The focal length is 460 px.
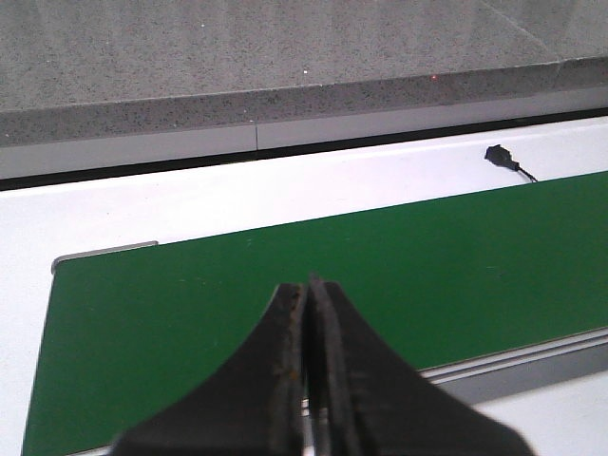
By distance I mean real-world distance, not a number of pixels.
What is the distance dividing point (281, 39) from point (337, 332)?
1.855 feet

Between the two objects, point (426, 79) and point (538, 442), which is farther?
point (426, 79)

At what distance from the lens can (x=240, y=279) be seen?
0.35 m

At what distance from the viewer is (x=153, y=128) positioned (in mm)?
513

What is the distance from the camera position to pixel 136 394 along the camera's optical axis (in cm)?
28.6

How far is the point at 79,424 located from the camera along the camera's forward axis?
0.27 meters

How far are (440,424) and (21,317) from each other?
435 mm

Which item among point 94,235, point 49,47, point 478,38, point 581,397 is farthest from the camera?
point 478,38

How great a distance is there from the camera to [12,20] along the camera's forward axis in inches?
25.06

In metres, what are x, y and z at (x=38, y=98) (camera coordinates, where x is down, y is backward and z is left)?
(-0.112, -0.483, 0.274)

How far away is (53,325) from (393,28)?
1.754 feet

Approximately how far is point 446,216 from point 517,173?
0.686 ft

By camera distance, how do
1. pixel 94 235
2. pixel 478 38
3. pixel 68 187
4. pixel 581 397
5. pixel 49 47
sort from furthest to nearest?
pixel 478 38 > pixel 49 47 > pixel 68 187 > pixel 94 235 > pixel 581 397

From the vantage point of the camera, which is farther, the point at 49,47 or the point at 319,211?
the point at 49,47

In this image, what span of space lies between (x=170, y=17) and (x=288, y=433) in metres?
0.68

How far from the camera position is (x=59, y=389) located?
0.943ft

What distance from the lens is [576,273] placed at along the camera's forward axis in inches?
14.03

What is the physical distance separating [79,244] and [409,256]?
0.32 m

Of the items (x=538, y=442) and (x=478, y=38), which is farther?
(x=478, y=38)

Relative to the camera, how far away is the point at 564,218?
1.310ft

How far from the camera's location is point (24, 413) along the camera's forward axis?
0.34 metres

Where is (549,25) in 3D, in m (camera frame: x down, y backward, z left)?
(-0.251, -0.649, -0.338)

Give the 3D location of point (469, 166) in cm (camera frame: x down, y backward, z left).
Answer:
(-4.9, -56.9, -20.0)
